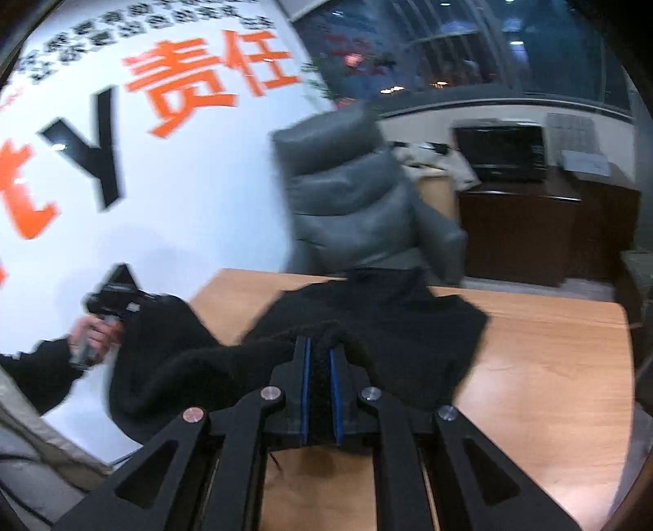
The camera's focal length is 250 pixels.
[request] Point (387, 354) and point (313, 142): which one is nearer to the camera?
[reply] Point (387, 354).
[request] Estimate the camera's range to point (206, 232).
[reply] About 1.073m.
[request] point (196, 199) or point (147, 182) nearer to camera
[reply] Point (147, 182).
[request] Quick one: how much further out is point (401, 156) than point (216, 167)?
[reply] About 0.208m.
